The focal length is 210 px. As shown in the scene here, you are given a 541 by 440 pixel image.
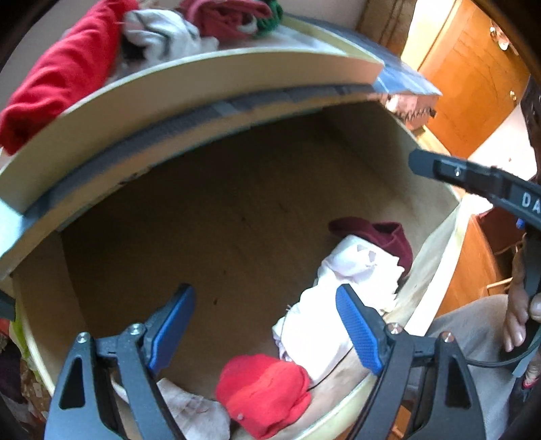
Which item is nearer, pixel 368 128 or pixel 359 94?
pixel 359 94

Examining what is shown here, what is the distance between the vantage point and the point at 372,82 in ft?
0.435

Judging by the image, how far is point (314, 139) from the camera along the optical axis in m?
0.229

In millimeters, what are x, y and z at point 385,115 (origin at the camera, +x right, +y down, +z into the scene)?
(138, -131, 181)

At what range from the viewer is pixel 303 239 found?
177 mm

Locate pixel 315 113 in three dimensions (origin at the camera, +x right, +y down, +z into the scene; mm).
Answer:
(73, -165, 255)

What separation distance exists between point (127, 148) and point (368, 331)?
0.401 ft

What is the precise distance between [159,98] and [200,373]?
0.170 meters

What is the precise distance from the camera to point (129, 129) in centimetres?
6.4

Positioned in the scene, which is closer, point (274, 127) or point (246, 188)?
point (246, 188)

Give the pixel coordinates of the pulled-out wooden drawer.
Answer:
(436, 250)

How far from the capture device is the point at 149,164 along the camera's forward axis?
76 mm

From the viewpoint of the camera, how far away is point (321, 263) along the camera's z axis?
172 mm

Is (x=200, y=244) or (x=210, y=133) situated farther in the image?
(x=200, y=244)

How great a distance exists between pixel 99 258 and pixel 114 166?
0.120 metres

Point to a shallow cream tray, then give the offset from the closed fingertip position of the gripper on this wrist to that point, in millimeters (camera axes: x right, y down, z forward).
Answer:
(189, 85), offset (-31, -95, -64)

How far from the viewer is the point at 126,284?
13.4 cm

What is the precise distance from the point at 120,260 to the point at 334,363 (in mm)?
182

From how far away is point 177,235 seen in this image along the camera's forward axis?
0.518 feet
